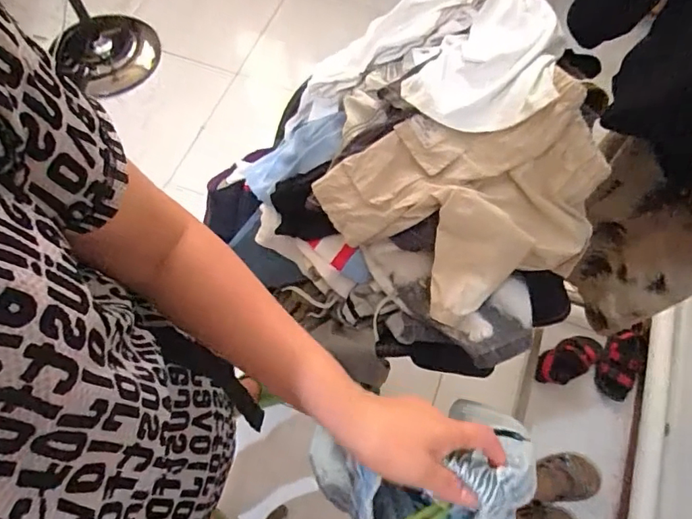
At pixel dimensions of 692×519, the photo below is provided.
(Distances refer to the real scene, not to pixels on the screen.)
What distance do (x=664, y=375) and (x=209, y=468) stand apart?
107.1 centimetres

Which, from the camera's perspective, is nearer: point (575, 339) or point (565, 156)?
point (565, 156)

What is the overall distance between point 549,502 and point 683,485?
27.8cm

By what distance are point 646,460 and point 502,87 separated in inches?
38.01

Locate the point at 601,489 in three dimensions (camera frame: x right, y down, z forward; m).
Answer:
(0.618, 0.555, 1.209)

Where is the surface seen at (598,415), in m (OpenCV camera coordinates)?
(0.637, 0.394, 1.257)

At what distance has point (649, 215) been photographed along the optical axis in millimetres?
870

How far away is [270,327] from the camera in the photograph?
39.2 centimetres

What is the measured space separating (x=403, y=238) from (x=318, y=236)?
0.142 m

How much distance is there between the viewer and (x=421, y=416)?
14.74 inches

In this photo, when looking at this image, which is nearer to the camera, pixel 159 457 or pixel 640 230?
pixel 159 457

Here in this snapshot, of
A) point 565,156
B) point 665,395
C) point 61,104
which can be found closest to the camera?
point 61,104

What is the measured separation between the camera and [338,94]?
732 millimetres

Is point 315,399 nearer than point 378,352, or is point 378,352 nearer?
point 315,399

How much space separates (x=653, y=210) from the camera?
85.5 centimetres

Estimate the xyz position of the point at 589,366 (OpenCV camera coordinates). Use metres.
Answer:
(0.618, 0.271, 1.266)

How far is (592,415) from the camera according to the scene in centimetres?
125.7

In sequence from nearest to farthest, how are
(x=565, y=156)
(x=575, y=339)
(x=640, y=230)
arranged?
(x=565, y=156) < (x=640, y=230) < (x=575, y=339)

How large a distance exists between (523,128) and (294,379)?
424mm

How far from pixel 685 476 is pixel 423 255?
82.6 centimetres

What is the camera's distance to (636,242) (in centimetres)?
93.3

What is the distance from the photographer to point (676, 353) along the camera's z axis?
1.085 meters

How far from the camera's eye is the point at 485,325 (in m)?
0.625
